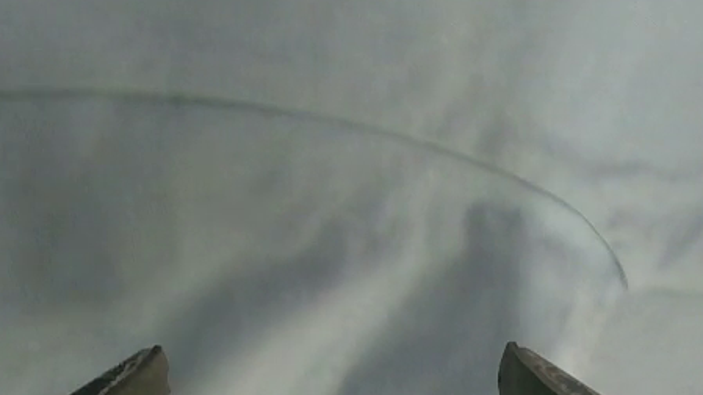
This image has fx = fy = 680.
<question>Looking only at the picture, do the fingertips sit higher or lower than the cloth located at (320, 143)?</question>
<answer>lower</answer>
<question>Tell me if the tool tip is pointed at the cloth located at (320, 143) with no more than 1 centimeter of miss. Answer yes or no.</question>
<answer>no</answer>
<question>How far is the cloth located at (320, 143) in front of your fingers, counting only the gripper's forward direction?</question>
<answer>1.9 inches</answer>
